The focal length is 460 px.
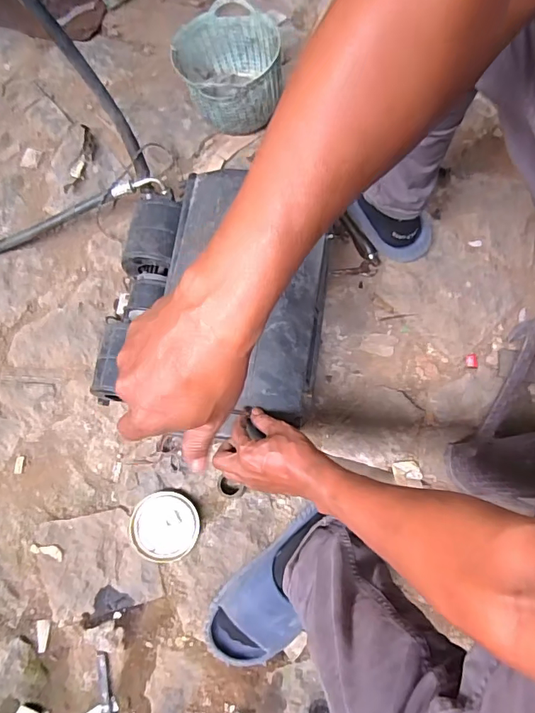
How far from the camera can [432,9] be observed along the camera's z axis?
0.689 ft

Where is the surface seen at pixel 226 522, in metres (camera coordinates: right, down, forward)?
(-0.064, 0.263, 0.722)

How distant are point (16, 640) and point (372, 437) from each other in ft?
2.066

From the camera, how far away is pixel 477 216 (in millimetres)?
835

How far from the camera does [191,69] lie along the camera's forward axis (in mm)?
852

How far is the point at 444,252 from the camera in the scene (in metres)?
0.816

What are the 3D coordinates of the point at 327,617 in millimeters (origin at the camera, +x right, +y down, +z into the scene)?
(66, 281, 490)

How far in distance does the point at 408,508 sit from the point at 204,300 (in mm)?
244

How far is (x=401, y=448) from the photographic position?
74.1 centimetres

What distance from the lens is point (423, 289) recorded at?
2.612 ft

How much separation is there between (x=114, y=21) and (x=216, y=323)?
39.10 inches

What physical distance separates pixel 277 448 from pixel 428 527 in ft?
0.620

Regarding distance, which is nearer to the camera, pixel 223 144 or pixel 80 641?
pixel 80 641

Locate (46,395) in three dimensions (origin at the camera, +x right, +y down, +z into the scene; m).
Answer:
(-0.373, 0.067, 0.781)

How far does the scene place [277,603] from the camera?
61.7cm

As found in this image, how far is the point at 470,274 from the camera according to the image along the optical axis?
812mm

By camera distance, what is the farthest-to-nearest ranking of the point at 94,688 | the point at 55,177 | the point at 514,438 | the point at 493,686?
the point at 55,177
the point at 94,688
the point at 514,438
the point at 493,686

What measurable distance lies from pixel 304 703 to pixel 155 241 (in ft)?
2.360

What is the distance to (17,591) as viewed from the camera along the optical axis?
71.6 cm

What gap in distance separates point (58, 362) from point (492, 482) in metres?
0.709

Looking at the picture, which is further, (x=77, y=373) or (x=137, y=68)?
(x=137, y=68)

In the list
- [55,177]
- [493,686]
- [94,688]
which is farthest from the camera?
[55,177]

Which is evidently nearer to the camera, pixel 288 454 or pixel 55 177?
pixel 288 454
